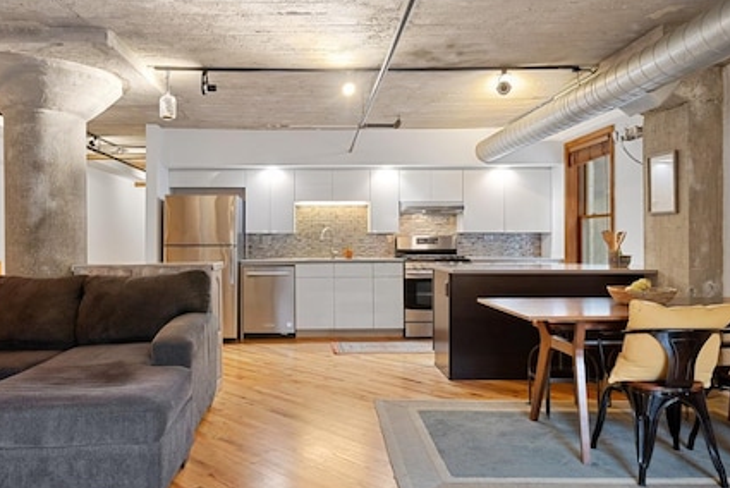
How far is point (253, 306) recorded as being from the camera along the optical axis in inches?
263

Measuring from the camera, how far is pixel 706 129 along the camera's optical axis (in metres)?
4.38

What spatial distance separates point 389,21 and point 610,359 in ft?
9.42

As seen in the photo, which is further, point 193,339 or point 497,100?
point 497,100

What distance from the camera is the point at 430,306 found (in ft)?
22.6

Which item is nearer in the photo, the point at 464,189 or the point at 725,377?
the point at 725,377

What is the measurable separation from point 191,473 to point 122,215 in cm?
900

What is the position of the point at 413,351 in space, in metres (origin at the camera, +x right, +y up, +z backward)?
(0.49, -1.14, -6.05)

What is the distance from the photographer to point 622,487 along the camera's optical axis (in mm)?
2776

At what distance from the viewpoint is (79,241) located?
4.36 metres

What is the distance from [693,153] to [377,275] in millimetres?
3546

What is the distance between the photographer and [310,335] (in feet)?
22.6

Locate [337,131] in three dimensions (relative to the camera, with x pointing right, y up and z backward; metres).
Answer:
(-0.36, 1.42, -7.01)

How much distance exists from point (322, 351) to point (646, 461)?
12.1 feet

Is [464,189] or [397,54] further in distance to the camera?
[464,189]

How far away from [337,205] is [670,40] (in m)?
4.52

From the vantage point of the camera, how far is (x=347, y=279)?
6.84 metres

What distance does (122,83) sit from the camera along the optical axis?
4371 mm

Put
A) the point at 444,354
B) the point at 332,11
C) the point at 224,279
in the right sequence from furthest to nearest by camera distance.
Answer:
the point at 224,279 > the point at 444,354 > the point at 332,11

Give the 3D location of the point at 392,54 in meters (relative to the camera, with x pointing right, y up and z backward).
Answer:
(0.19, 1.35, -4.00)

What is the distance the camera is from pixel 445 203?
722cm

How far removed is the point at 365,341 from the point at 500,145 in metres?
2.70

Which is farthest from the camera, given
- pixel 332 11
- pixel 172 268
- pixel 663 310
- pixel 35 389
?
pixel 172 268
